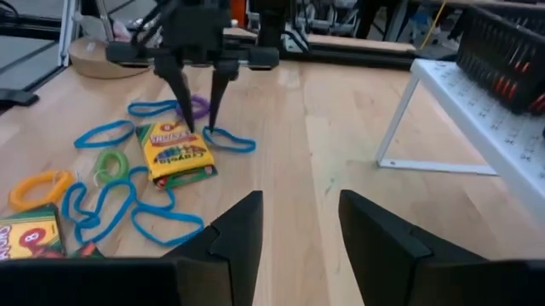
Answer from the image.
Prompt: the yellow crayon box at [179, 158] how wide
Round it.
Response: 7 cm

